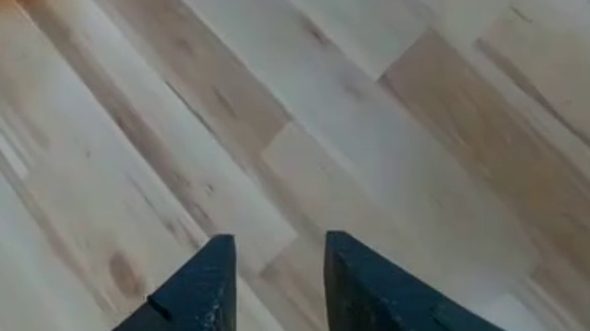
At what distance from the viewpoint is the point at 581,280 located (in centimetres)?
25.7

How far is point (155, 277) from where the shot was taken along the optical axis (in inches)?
12.84

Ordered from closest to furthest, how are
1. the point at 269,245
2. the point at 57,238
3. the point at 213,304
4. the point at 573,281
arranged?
the point at 213,304 < the point at 573,281 < the point at 269,245 < the point at 57,238

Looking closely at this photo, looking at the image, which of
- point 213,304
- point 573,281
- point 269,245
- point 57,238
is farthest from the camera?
point 57,238

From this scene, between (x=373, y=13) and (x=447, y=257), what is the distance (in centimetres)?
13.3

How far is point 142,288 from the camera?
329 mm

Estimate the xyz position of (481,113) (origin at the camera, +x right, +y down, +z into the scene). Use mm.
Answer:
(90, -26, 269)

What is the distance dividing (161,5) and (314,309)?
20.8 centimetres

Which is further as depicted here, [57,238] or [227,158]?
[57,238]

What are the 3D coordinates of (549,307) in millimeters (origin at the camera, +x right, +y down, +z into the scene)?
(118, 67, 261)

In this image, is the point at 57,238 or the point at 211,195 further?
the point at 57,238

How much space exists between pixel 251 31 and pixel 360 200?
0.12 meters

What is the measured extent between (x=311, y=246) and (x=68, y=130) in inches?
7.40

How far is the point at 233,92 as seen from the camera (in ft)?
1.01

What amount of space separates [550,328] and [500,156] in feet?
0.28

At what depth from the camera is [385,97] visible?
283 mm

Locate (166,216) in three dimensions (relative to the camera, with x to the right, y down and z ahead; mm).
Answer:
(-82, 32, 324)

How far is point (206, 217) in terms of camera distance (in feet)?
1.03

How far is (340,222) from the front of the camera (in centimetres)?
29.0

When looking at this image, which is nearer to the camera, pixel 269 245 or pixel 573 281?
pixel 573 281

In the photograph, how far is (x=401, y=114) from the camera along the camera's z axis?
0.28m

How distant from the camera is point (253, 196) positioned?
1.003 feet

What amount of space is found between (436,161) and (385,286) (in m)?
0.20
